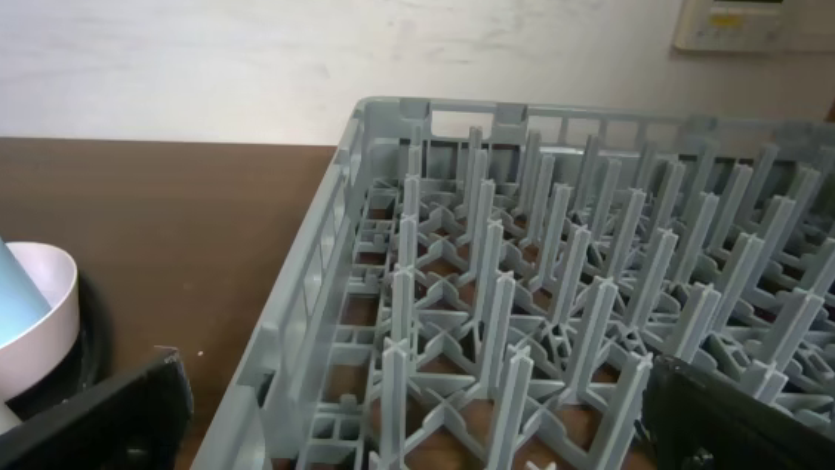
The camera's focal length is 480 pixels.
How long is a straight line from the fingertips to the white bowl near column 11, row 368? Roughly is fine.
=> That's about 28 cm.
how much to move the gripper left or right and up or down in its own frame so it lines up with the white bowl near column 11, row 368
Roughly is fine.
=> Go 22 cm to the left and 12 cm down.
